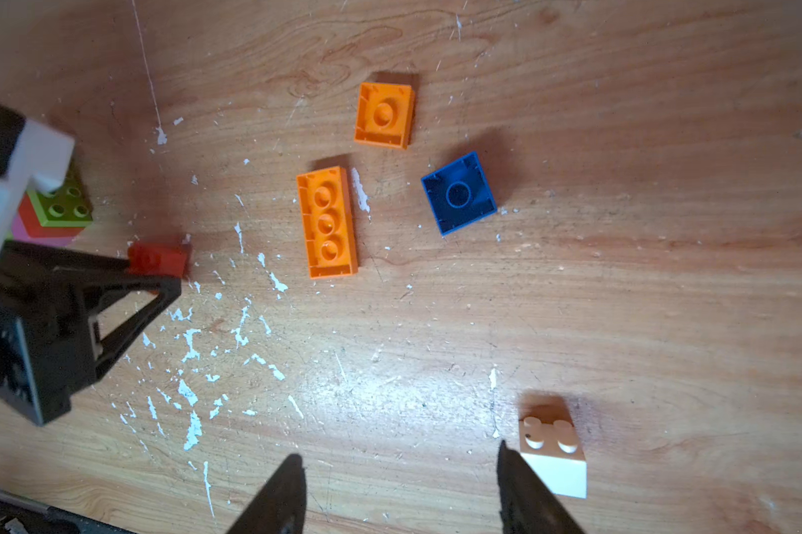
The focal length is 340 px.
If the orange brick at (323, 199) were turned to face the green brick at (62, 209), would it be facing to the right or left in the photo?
left
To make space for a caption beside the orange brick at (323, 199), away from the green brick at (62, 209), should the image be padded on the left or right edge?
right
